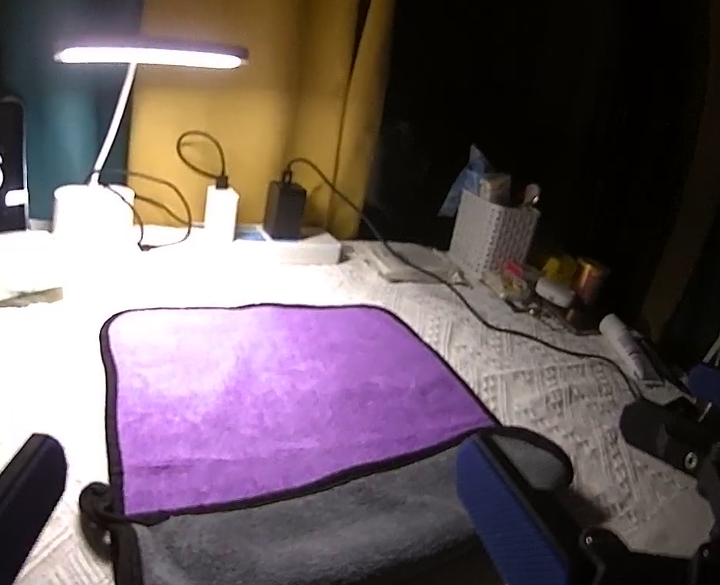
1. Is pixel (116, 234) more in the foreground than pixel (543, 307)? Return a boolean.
true
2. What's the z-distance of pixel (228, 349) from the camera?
14.7 inches
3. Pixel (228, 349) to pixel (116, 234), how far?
8.5 inches
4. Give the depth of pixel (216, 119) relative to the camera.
20.7 inches
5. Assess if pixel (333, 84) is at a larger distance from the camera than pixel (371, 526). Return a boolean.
true
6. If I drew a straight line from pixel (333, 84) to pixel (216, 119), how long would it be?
6.0 inches
